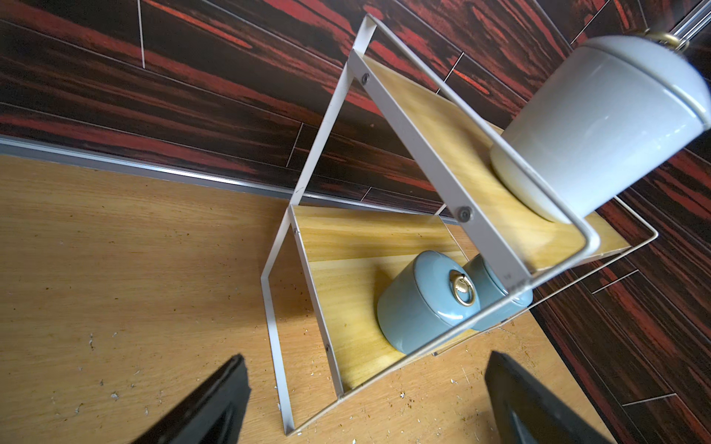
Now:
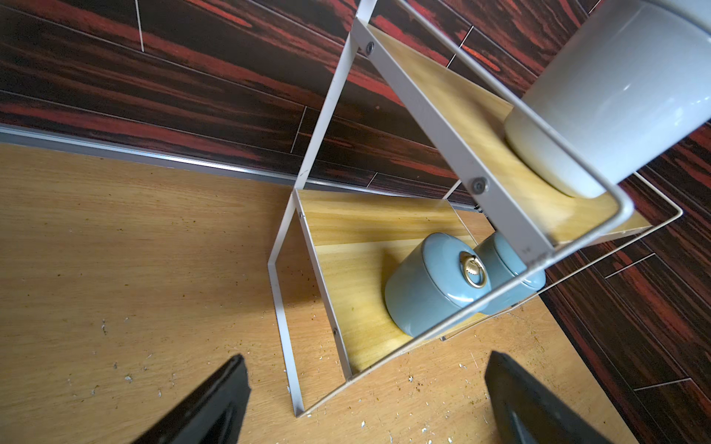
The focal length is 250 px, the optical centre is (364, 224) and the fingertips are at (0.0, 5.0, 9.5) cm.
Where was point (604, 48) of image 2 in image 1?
[577, 90]
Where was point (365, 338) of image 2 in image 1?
[357, 355]
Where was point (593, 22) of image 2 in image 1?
[569, 65]
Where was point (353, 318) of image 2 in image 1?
[346, 335]
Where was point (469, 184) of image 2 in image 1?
[455, 212]
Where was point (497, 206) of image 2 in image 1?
[481, 235]
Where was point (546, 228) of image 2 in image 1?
[525, 256]
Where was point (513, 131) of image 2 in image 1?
[497, 161]
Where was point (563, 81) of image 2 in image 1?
[545, 114]
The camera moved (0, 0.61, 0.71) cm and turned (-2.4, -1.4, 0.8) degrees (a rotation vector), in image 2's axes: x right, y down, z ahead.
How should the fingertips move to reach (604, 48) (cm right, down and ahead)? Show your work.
In image 1: (577, 90)
Lens distortion: small
With the camera's turn undone = (577, 90) rotated by (2.4, 1.4, -0.8) degrees = (591, 70)
Shift in y = 70 - 48 = 22 px
Pixels from centre = 70 - 224 = -154 px
Depth = (focal length * move down - pixels from centre * move ahead) / shift = (250 * 0.61 - (-154) * 0.71) / 22 = (152.5 - (-109.34)) / 22 = 261.84 / 22 = 11.9 cm
Right of the camera: about 11.4 cm
Down from the camera: about -7.9 cm
From the fingertips = (right, down, depth) - fingertips = (11.4, -7.9, 11.9) - (0.0, 5.0, 9.5) = (11.4, -12.9, 2.4) cm
Would the fingertips close on that exact spot? no
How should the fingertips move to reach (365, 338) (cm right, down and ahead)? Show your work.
In image 1: (357, 355)
Lens distortion: small
With the camera's turn undone = (357, 355) rotated by (2.4, 1.4, -0.8) degrees = (365, 342)
Shift in y = 342 - 338 = 4 px, too small to triangulate
Estimated depth: about 22.5 cm
Right of the camera: about 0.1 cm
Down from the camera: about 9.6 cm
From the fingertips = (right, down, depth) - fingertips = (0.1, 9.6, 22.5) - (0.0, 5.0, 9.5) = (0.1, 4.6, 13.0) cm
Would the fingertips close on that exact spot? no
